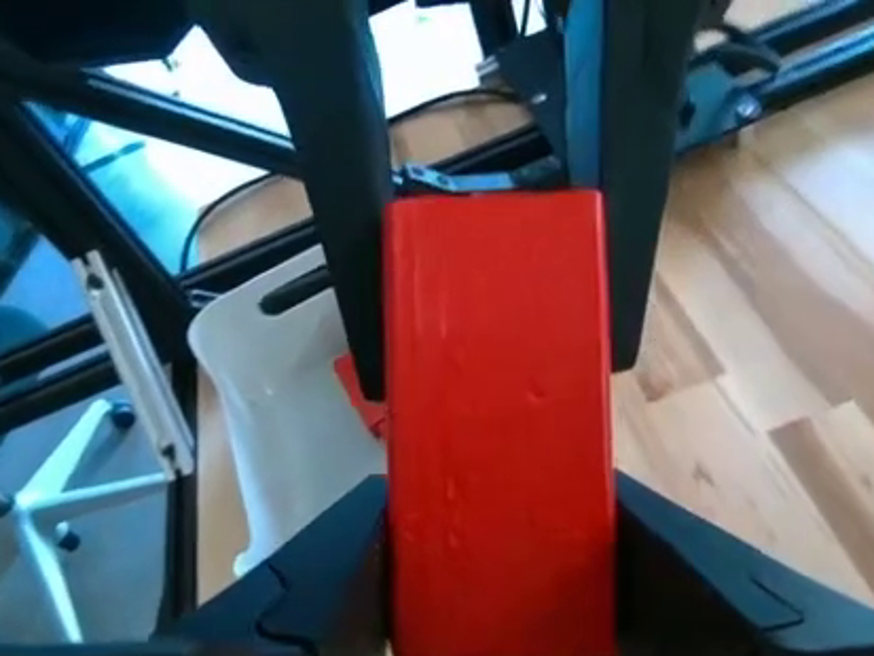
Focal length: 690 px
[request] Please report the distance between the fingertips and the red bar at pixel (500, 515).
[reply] About 2.1 cm
